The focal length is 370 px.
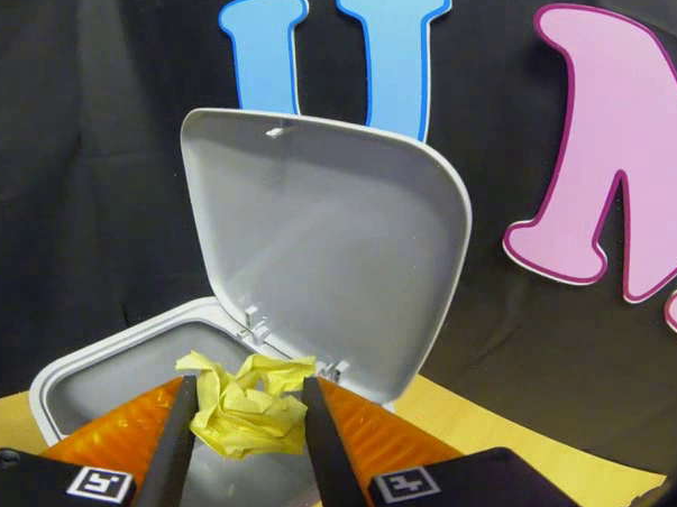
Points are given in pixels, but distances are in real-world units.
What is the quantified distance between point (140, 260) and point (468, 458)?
2.449 ft

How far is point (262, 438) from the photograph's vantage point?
12.5 cm

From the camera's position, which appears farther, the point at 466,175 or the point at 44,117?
the point at 44,117

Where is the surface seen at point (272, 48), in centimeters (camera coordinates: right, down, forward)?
(-6.1, -27.0, 34.9)

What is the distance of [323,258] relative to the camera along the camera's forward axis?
20.5 cm

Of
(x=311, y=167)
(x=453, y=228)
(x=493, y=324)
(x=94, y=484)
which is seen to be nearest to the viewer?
(x=94, y=484)

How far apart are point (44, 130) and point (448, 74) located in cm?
64.3

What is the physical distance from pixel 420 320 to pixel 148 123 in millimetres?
548

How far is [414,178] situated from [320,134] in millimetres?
50

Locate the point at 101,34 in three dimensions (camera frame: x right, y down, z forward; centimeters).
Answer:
(-34.5, -40.5, 37.2)

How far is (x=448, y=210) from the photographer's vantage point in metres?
0.142

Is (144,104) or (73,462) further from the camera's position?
(144,104)

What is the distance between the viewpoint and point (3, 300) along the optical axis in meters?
0.638

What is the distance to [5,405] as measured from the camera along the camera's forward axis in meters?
0.343

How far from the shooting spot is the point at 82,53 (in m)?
0.382

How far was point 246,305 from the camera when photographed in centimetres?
28.7

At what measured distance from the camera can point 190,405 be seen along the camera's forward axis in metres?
0.117

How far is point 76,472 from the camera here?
0.175 feet

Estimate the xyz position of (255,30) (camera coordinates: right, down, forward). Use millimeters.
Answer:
(-78, -296, 336)

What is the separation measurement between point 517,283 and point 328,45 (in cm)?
35.9

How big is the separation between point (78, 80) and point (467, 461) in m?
0.689

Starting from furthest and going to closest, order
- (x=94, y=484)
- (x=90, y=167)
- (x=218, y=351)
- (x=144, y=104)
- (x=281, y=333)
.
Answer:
(x=90, y=167) → (x=144, y=104) → (x=218, y=351) → (x=281, y=333) → (x=94, y=484)

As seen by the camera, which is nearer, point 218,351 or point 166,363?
point 166,363
